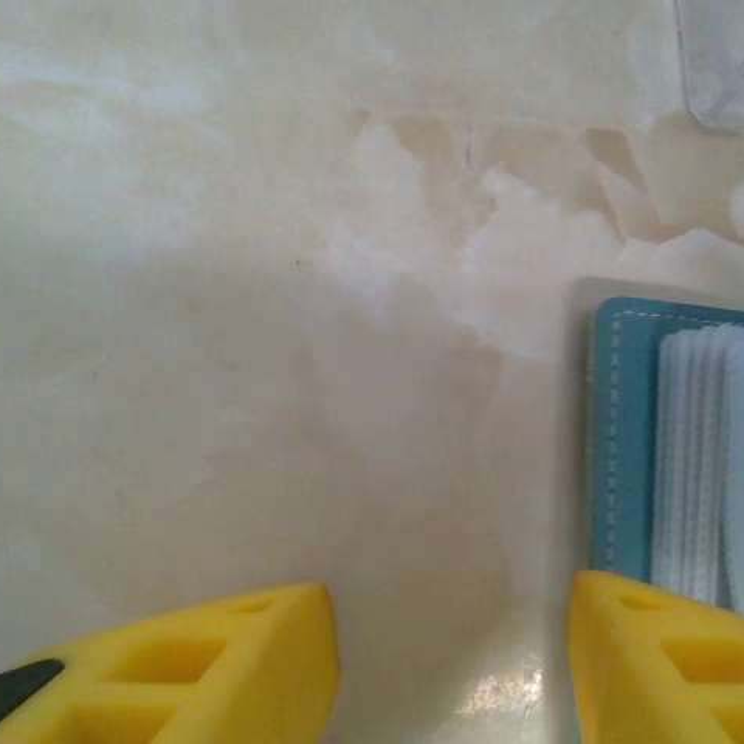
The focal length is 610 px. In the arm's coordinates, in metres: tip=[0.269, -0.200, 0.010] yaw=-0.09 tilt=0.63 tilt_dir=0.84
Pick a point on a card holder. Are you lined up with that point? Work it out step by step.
Card holder: at (625, 419)
Where the gripper would land if lowered vertically: (431, 589)
Offset right in the picture ~ 0.033 m
Offset up in the picture ~ 0.027 m
Picture right, in the arm's axes = (cos(yaw), sin(yaw)) = (cos(-0.09), sin(-0.09)) = (0.996, -0.090)
Picture up, in the arm's axes = (-sin(yaw), cos(yaw)) = (0.090, 0.996)
Move = offset right * picture right + offset up * picture up = 0.033 * (0.996, -0.090) + 0.027 * (0.090, 0.996) = (0.035, 0.024) m
New position = tip + move = (0.269, -0.200) + (0.035, 0.024) = (0.304, -0.176) m
Distance to move = sqrt(0.035**2 + 0.024**2) = 0.042 m
Lined up (within 0.02 m)? 0.042 >= 0.02, so no
